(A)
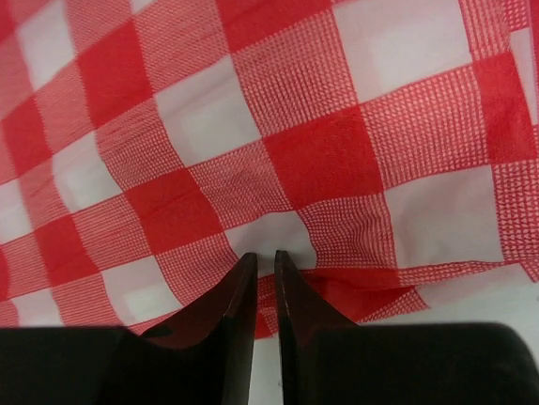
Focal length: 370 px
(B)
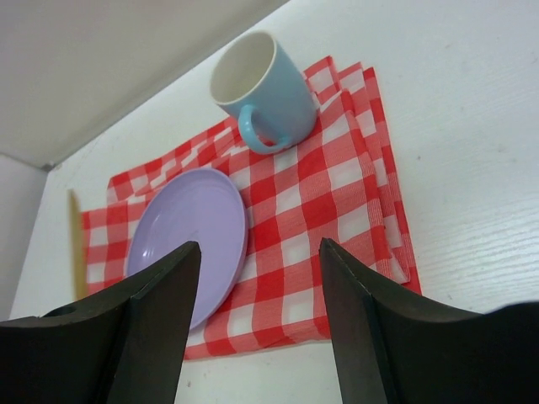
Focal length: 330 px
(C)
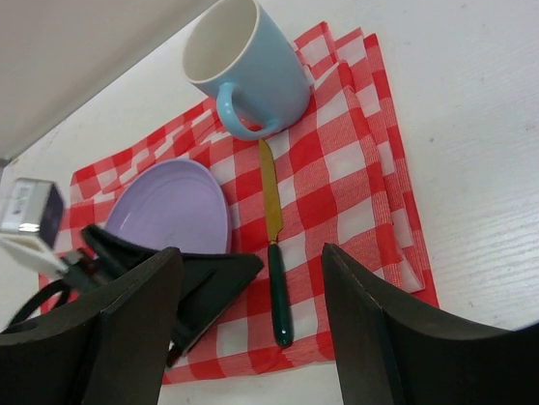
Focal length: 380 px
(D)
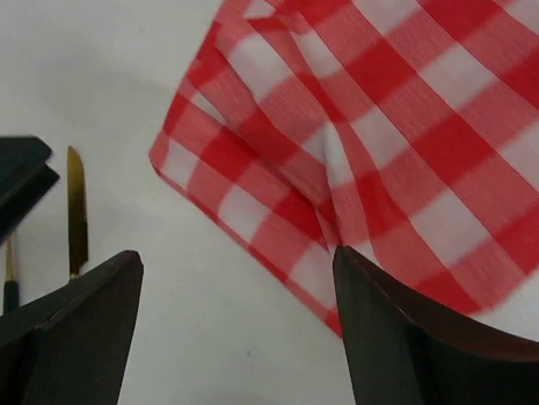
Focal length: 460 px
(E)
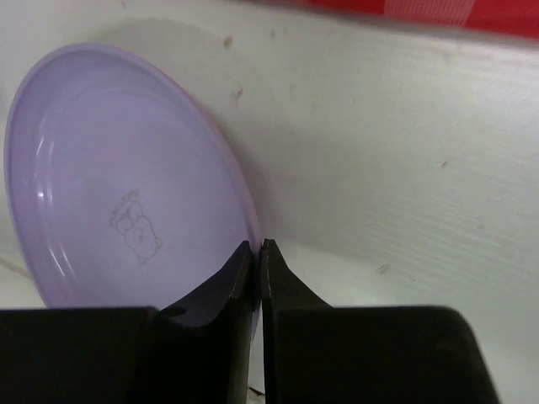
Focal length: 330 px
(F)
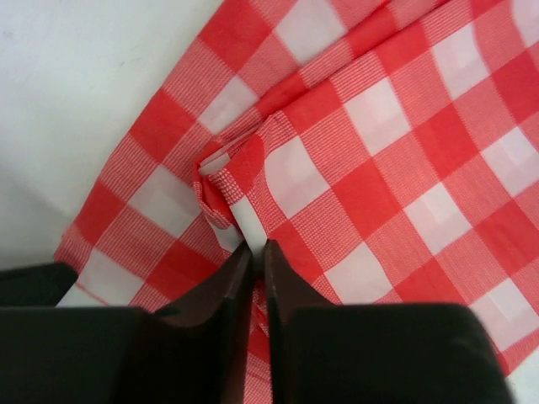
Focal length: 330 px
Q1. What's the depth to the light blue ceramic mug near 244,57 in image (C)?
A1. 11 inches

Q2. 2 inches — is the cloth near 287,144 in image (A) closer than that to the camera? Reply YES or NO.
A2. NO

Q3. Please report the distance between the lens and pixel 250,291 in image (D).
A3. 12 inches

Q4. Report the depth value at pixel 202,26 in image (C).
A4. 13 inches

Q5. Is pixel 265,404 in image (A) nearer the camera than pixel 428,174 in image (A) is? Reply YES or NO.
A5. NO

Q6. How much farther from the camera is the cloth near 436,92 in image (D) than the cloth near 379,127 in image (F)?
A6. 4 inches

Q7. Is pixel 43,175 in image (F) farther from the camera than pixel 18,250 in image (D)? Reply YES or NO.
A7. NO

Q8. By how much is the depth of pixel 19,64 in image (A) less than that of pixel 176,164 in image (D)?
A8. 6 inches

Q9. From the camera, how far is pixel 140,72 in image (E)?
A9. 7 inches

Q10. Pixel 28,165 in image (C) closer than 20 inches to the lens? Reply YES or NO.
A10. NO

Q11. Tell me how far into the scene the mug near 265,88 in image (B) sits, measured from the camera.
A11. 11 inches

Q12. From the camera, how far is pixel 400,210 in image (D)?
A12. 10 inches

